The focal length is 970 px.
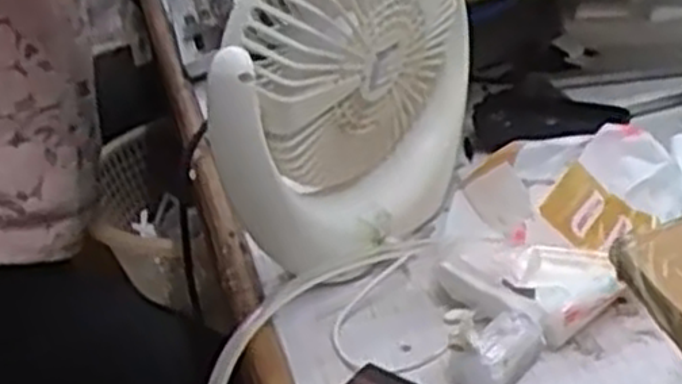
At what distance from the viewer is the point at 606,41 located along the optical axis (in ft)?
2.749

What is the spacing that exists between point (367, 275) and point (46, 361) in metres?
0.483

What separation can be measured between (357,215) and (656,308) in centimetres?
28.2

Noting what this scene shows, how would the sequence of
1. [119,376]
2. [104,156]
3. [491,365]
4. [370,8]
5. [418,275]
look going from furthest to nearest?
[104,156]
[119,376]
[418,275]
[370,8]
[491,365]

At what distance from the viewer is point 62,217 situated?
3.072ft

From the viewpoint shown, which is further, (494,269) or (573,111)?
(573,111)

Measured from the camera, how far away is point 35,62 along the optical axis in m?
0.912

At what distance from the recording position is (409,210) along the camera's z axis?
0.620m

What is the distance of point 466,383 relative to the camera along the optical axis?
49.8 cm

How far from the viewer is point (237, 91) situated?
20.31 inches

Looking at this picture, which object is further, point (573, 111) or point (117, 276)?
point (117, 276)

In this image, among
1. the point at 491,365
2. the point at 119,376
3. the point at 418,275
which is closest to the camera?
the point at 491,365

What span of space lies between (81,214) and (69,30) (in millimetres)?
179

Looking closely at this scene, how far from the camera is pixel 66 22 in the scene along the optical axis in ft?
3.084

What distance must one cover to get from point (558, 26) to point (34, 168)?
489mm

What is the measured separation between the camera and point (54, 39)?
936mm

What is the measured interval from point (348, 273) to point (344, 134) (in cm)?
8.5

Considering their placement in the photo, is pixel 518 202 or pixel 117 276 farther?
pixel 117 276

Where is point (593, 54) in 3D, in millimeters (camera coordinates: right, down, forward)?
(220, -120, 836)

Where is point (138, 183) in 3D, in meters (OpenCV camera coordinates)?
(-0.244, -0.010, 1.189)

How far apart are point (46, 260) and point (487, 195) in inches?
20.97

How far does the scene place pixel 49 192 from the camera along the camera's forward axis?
3.016 feet

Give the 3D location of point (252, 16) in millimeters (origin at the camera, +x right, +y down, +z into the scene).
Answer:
(-46, -91, 510)
